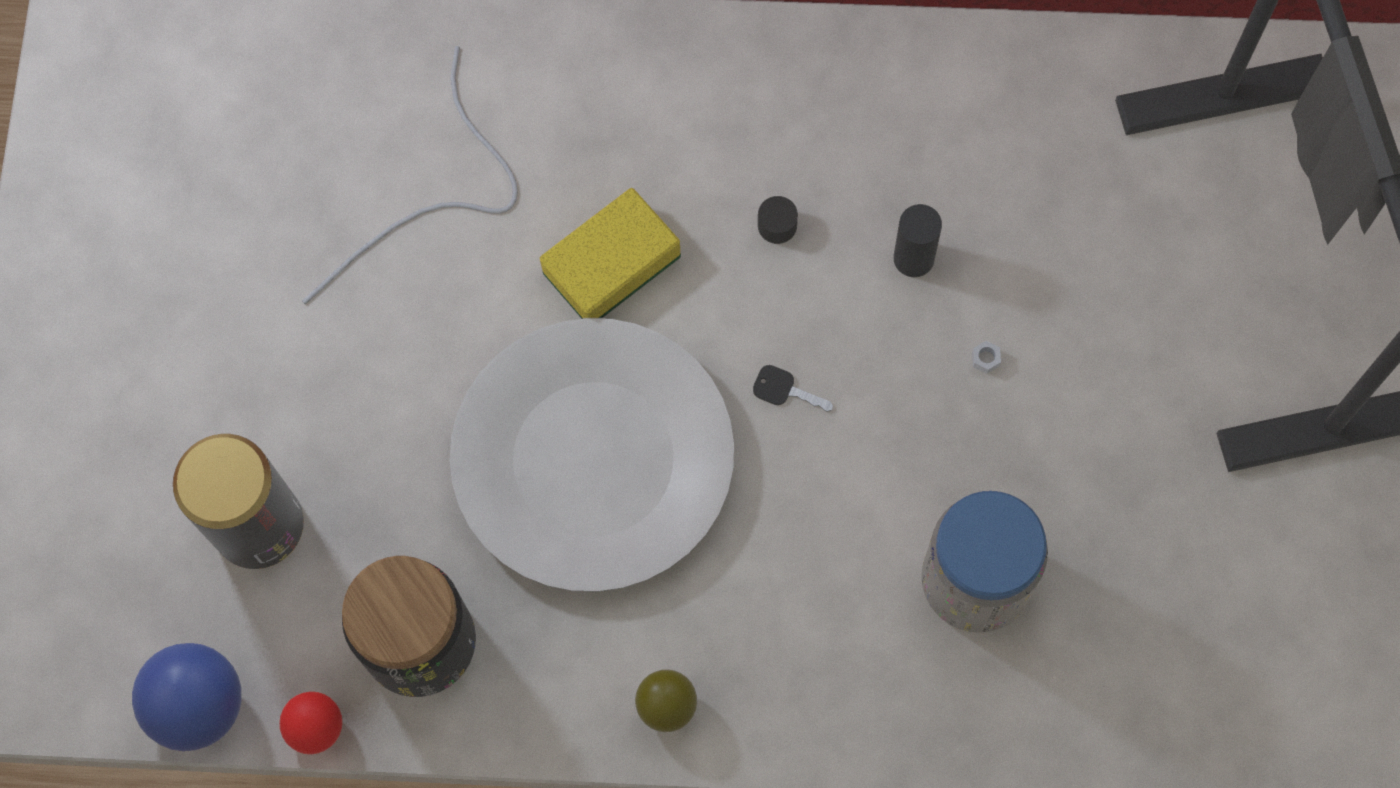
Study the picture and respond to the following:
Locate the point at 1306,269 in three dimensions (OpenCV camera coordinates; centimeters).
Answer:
(44.7, -9.2, 163.0)

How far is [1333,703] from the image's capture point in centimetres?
153.1

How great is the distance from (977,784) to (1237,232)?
45.7cm

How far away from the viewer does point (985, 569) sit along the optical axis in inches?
57.30

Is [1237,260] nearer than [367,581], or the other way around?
[367,581]

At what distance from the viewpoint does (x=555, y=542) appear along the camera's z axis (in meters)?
1.569

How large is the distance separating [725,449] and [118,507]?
1.440 ft

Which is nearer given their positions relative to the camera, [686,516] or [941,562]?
[941,562]

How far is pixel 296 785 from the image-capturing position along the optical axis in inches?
91.79

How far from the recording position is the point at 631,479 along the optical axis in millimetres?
1586

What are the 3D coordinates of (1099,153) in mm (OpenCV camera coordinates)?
(300, -181, 1662)

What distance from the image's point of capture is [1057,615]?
1.554 meters

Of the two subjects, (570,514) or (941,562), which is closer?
(941,562)

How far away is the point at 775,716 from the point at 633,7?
56.0 cm

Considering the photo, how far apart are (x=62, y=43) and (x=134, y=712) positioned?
1.779ft

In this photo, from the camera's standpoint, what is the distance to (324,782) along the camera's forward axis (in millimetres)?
2332

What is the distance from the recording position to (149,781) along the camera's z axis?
7.664 ft
